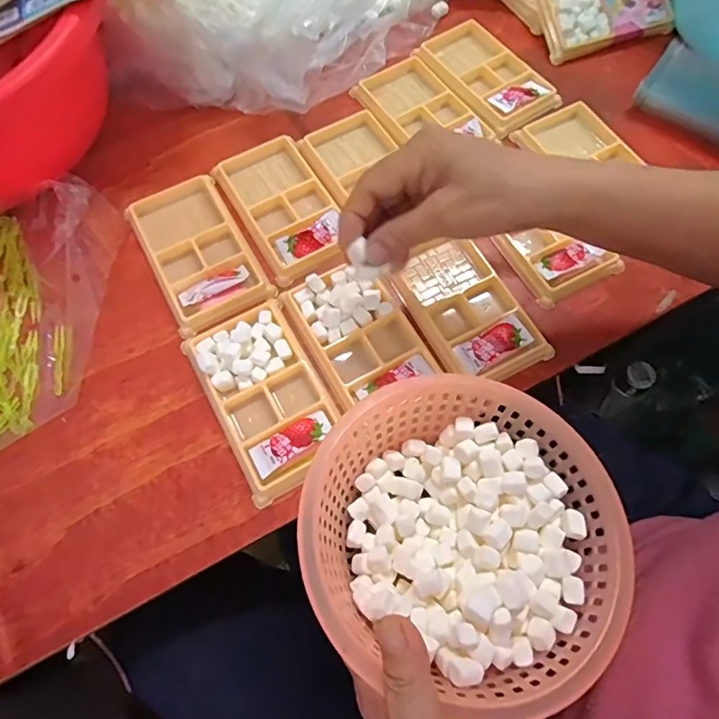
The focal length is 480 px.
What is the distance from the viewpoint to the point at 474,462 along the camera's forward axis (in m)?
0.30

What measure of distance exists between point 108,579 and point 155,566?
0.03 meters

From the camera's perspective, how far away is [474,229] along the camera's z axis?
10.89 inches

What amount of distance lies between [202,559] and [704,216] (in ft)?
1.20

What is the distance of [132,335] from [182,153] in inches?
7.31

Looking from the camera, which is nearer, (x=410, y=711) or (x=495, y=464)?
(x=410, y=711)

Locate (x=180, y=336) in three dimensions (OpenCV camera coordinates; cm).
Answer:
(-13.8, -1.8, 37.3)

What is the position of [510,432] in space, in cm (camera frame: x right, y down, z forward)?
(9.7, 4.7, 30.8)

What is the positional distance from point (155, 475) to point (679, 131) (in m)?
0.53

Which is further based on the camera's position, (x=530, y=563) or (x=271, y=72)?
(x=271, y=72)

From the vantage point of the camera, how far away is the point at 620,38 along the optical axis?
47.8cm

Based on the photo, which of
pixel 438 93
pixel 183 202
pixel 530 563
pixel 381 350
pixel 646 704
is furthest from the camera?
pixel 438 93

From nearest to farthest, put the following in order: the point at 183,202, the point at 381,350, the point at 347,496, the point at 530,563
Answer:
the point at 530,563 → the point at 347,496 → the point at 381,350 → the point at 183,202

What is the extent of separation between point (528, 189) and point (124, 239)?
32.0 centimetres

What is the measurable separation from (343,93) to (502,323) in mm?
278

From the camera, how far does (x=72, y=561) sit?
12.26 inches

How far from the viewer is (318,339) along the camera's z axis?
0.36 m

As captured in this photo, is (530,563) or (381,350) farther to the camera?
(381,350)

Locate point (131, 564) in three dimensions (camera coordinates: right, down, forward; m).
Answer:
(-0.148, 0.133, 0.312)

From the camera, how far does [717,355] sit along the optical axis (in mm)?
1016

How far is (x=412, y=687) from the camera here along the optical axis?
20.1cm

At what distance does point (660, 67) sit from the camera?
18.07 inches

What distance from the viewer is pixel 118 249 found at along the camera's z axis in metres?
0.40
